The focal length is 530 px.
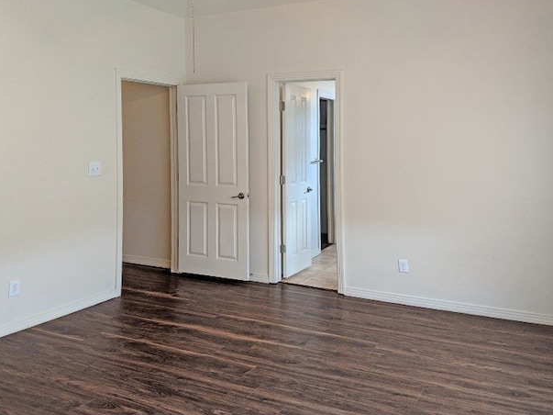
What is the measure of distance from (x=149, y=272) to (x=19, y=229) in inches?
80.0

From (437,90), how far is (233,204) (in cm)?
223

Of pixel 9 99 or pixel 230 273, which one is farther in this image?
pixel 230 273

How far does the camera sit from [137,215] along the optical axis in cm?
618

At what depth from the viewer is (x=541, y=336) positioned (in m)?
3.87

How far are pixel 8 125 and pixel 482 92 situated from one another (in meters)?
3.64

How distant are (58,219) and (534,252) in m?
3.80

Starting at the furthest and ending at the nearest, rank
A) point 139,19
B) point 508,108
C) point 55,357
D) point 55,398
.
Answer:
point 139,19
point 508,108
point 55,357
point 55,398

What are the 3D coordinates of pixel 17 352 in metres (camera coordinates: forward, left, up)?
(3.55, 1.74, -0.97)

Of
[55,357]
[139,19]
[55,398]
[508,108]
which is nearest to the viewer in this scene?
[55,398]

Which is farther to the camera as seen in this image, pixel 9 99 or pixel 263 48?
pixel 263 48

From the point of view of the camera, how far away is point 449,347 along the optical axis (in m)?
3.64

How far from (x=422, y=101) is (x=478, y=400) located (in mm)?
2536

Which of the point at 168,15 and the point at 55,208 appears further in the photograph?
the point at 168,15

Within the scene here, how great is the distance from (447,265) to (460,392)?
5.54 feet

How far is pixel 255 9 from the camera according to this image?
17.0 ft

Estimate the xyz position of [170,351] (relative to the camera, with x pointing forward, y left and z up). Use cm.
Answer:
(357, 72, -97)

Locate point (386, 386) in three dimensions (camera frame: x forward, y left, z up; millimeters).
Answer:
(3040, -633, -1026)

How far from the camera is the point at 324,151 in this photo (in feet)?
25.5

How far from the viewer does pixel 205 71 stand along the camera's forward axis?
5.52 m

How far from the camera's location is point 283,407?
2792 mm

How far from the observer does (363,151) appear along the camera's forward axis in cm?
478

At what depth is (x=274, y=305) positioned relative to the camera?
4652 mm
